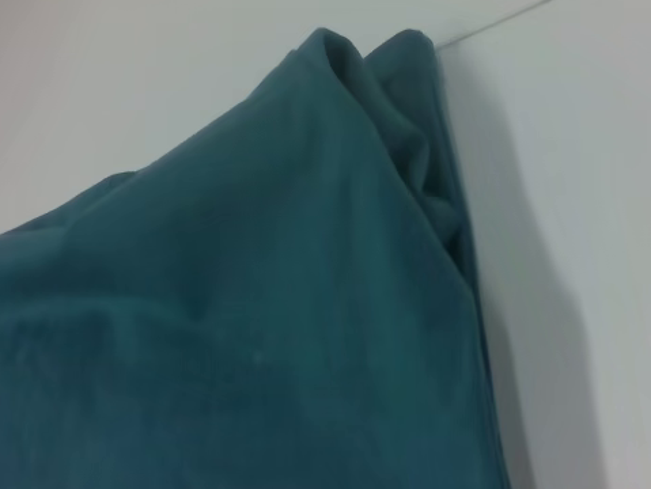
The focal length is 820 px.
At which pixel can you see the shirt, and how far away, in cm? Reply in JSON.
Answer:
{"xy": [199, 385], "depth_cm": 29.2}

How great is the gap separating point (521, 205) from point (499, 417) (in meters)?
0.076

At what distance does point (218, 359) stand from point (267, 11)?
212 millimetres

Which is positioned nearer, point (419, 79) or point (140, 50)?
point (419, 79)

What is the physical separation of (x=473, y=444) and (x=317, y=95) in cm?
14.7

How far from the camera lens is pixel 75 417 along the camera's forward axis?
313mm

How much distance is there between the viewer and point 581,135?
0.288 metres

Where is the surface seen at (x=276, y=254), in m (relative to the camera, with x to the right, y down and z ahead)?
(-0.019, 0.004, 0.311)

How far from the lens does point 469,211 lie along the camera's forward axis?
29.6cm

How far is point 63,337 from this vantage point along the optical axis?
1.118 ft

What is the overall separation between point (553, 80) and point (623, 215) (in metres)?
0.071

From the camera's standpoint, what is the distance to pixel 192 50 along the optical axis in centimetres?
44.5

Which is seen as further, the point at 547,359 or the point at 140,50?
the point at 140,50

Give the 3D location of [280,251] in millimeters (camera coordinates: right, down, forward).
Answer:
(-17, 3, 311)

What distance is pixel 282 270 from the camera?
0.307 m

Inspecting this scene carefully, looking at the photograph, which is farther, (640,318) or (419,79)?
(419,79)

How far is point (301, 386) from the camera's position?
27.8 cm

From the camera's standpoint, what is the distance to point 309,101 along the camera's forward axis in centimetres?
31.9
